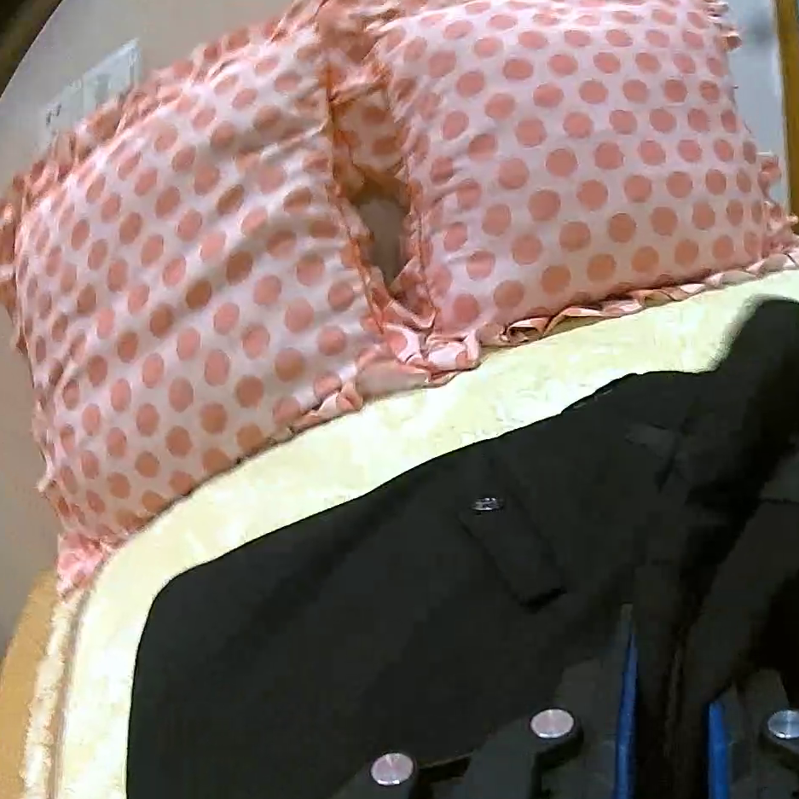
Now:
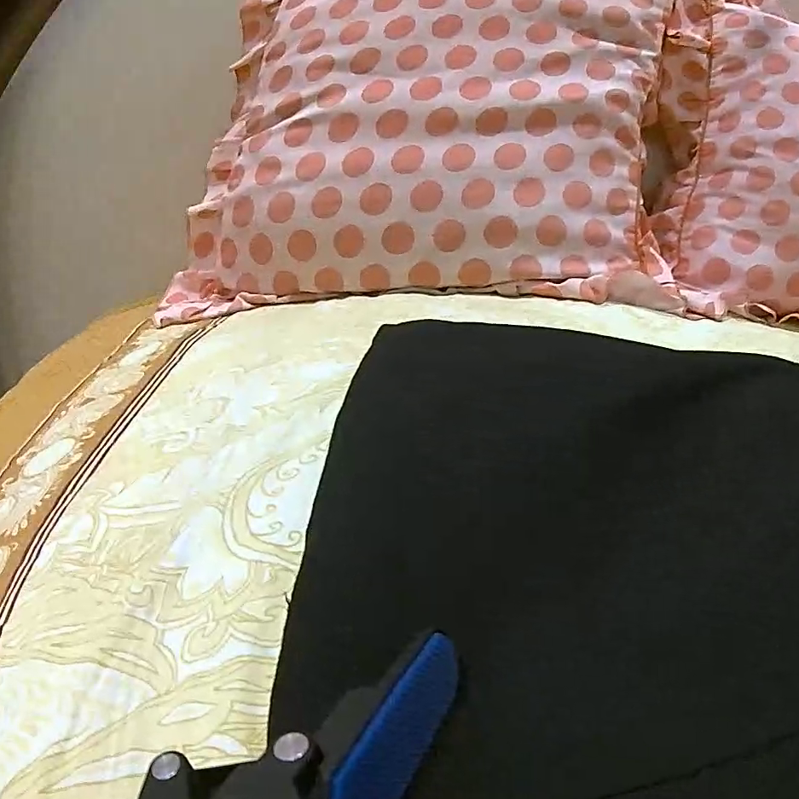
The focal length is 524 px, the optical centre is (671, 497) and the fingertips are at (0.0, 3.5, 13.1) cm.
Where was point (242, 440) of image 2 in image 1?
[119, 717]
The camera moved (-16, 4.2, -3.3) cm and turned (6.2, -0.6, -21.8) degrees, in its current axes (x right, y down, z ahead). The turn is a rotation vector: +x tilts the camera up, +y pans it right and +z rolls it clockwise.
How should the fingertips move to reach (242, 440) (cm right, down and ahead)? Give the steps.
Match in image 1: (119, 717)
Lens distortion: too large to triangulate
Estimated depth ≈ 17.8 cm
Right of the camera ≈ -19.6 cm
Down from the camera ≈ -2.6 cm
Offset = (right, down, depth) − fingertips = (-19.6, -2.6, 17.8) − (0.0, 3.5, 13.1) = (-19.6, -6.1, 4.7) cm
Between the fingers? no
